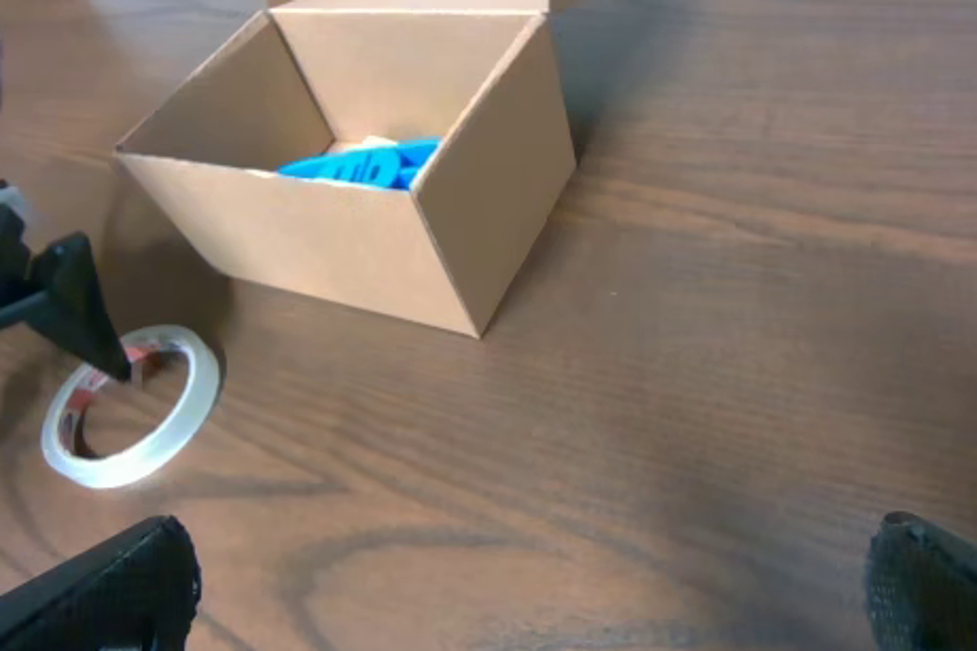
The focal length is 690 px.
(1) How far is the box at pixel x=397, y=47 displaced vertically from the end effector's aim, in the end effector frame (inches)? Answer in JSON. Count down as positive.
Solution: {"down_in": -1.9}
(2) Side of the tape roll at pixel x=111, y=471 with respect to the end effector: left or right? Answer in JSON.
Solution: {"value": "left"}
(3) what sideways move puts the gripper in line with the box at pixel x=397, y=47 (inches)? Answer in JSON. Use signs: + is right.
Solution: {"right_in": -3.0}
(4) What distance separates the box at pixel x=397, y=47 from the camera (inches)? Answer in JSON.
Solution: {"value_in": 15.7}
